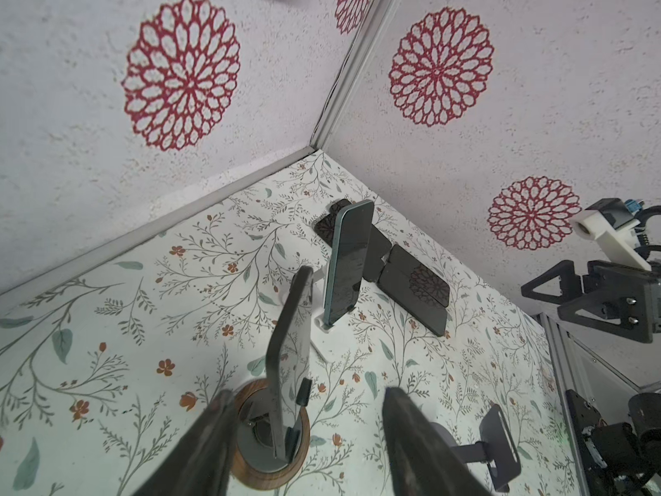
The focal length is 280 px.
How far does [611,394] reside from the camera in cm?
67.0

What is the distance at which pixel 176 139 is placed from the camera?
0.362 meters

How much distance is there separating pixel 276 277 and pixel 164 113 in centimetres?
24.7

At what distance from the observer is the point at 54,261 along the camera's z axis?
29.7cm

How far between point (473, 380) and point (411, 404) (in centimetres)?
48.8

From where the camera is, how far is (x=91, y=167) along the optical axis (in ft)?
0.924

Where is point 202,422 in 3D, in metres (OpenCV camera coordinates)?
(-0.035, 0.045, 0.075)

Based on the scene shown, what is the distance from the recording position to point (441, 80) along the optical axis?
62.9 centimetres

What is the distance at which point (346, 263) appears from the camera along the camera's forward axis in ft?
1.093

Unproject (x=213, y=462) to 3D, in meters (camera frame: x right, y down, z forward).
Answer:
(-0.030, 0.052, 0.070)

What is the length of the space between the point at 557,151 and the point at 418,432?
73.4 centimetres

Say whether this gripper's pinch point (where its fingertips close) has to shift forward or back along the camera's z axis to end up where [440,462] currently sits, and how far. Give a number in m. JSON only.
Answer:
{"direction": "back", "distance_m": 0.032}

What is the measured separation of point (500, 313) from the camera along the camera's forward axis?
2.175 ft

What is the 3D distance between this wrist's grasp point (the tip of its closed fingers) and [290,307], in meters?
0.074

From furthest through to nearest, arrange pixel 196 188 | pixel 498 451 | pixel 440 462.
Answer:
pixel 196 188, pixel 498 451, pixel 440 462

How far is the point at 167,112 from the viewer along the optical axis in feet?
1.065

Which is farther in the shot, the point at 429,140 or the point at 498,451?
the point at 429,140

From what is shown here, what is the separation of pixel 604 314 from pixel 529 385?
0.807ft

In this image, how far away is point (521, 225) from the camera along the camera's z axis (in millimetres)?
697

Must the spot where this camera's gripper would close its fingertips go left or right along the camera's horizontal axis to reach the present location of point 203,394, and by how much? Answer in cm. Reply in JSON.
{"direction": "left", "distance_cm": 12.6}

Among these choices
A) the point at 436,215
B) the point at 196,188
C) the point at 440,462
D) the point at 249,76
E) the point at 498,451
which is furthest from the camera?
the point at 436,215

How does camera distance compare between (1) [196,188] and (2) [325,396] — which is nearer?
(2) [325,396]

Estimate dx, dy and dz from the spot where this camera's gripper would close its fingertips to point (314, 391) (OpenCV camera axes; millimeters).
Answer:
(-15, 115, 248)

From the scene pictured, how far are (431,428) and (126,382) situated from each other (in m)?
0.299

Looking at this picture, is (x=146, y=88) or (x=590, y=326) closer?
(x=146, y=88)

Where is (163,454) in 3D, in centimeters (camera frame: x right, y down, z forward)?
(-15.0, 17.3, 24.1)

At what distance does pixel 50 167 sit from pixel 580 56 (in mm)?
811
